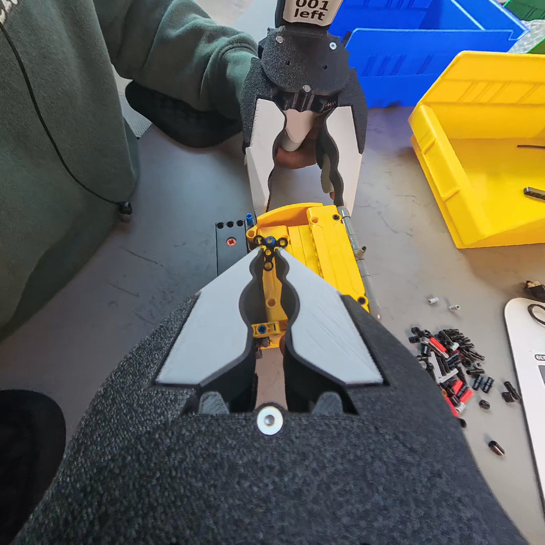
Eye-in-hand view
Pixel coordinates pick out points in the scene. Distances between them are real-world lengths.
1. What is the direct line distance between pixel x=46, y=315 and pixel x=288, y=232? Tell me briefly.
Pixel x=46, y=315 and pixel x=288, y=232 sit about 23.0 centimetres from each other.
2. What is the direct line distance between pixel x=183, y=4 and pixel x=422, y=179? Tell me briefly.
Pixel x=183, y=4 and pixel x=422, y=179 sit about 36.2 centimetres from each other.
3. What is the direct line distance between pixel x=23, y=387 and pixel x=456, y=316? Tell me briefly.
Pixel x=23, y=387 and pixel x=456, y=316 sit about 41.2 centimetres from each other.
